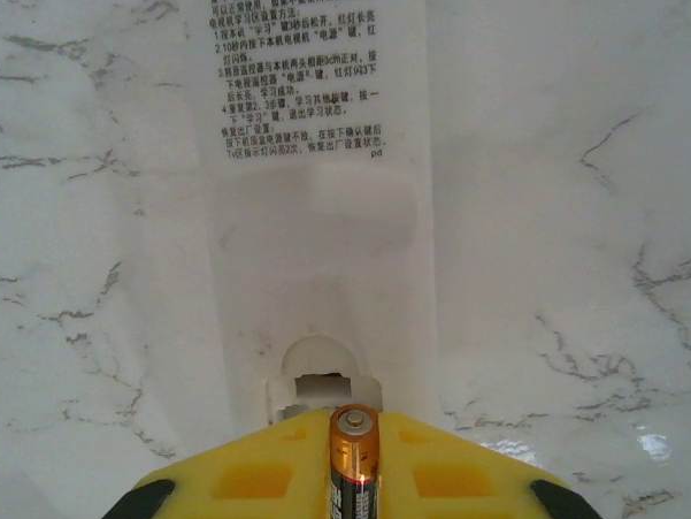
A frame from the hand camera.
checking depth order, pixel [217, 295] or pixel [628, 74] nearer the camera? pixel [628, 74]
checking depth order, pixel [74, 222] or pixel [413, 372] nearer the camera? pixel [413, 372]
Is distance camera to pixel [615, 466] smaller than 0.2m? yes
Work out how far pixel [131, 140] is from the camera's viewpoint. (in m) approx. 0.112m
Could you estimate how far pixel [437, 121] is from the camera (m)? approx. 0.101m
